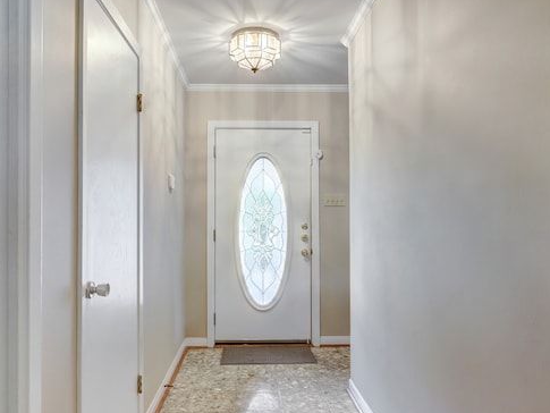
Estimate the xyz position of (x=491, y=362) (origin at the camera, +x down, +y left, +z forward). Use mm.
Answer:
(426, -591, 1111)

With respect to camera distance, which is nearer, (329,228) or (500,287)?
(500,287)

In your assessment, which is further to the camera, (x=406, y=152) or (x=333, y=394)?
(x=333, y=394)

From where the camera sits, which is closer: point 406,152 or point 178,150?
point 406,152

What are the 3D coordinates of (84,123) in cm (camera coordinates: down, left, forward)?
(-28, 65, 136)

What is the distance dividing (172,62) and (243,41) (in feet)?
2.29

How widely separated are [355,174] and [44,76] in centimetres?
189

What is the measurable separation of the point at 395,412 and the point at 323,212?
2.07m

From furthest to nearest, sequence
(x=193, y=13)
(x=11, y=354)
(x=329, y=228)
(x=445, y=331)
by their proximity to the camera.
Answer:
(x=329, y=228)
(x=193, y=13)
(x=445, y=331)
(x=11, y=354)

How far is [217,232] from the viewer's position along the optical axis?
3.65 meters

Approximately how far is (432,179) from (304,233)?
2.24m

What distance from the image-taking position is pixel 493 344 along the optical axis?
110 cm

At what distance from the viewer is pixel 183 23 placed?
252cm

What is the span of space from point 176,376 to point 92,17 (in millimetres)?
2424

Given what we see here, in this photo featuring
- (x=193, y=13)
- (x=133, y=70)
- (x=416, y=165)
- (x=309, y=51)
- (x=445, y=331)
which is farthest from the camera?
(x=309, y=51)

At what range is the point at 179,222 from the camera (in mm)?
3353

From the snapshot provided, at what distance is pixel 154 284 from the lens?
2400 mm

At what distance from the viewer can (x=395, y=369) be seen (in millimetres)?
1853

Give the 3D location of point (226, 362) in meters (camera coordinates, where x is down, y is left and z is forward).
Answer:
(1.24, 0.39, 3.18)

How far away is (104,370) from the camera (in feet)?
5.08

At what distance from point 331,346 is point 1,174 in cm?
321

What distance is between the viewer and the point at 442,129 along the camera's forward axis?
1.42 meters

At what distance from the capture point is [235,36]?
2656mm
